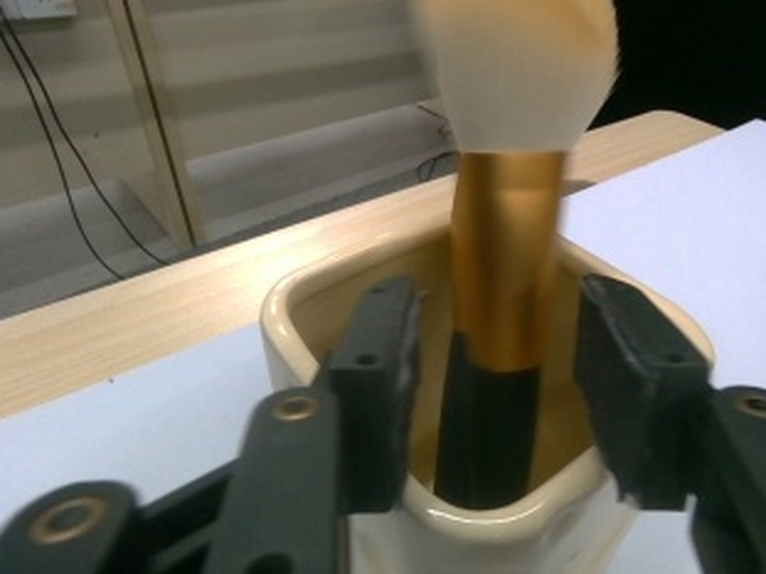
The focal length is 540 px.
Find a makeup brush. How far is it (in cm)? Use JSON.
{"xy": [520, 45], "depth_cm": 11.8}
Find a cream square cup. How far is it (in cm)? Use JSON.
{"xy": [545, 538], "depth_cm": 8.8}
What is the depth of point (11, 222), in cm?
110.3
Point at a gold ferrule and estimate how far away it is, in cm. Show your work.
Position in the image: (508, 181)
Edges: (492, 370), (511, 154)
Size in the image = √((511 - 492)² + (370 - 154)²) = 217 px
Physical size ≈ 5.2 cm
Depth = focal length × physical size / size in the image = 540 × 5.2 / 217 = 12.9 cm
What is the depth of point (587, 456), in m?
0.078
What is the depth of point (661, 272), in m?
0.326
